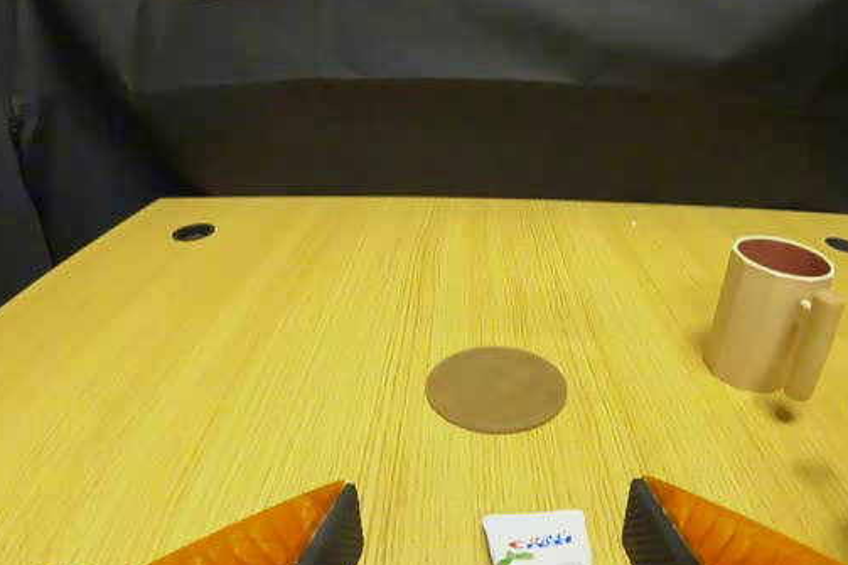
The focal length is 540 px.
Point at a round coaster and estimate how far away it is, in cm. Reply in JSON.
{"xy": [498, 388], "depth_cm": 34.0}
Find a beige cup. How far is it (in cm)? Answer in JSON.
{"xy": [776, 321], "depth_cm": 31.2}
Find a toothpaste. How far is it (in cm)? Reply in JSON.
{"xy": [536, 540], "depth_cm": 21.9}
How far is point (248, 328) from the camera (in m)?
0.387
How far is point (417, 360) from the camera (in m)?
0.367
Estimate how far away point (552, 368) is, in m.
0.362
